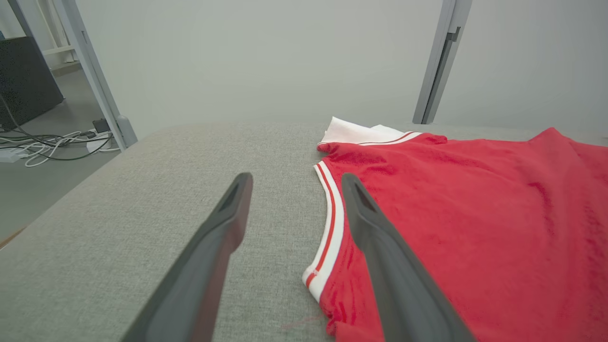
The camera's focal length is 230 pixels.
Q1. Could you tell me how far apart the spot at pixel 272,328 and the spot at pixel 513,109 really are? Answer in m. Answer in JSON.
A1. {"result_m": 0.87}

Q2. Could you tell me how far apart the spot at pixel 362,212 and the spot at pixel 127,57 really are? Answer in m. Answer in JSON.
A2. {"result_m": 0.91}

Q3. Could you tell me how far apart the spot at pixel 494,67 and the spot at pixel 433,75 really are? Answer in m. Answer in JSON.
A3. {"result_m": 0.16}

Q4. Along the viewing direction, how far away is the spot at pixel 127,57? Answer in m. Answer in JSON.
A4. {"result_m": 0.70}

